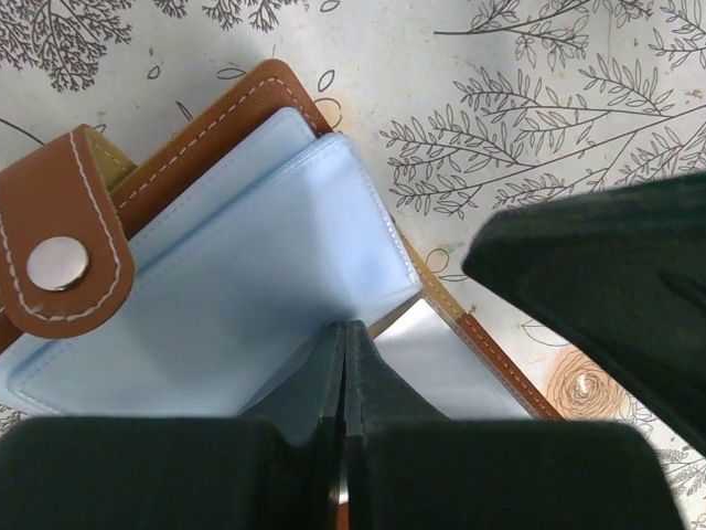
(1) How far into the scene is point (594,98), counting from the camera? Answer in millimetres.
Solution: Approximately 158mm.
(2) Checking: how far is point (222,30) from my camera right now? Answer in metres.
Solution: It's roughly 0.125m from the lens.
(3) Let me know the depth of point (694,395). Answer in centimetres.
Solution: About 8.7cm from the camera.
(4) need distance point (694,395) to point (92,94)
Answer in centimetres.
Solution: approx 15.0cm
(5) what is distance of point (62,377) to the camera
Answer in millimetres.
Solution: It's roughly 106mm from the lens.
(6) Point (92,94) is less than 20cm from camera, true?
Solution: Yes
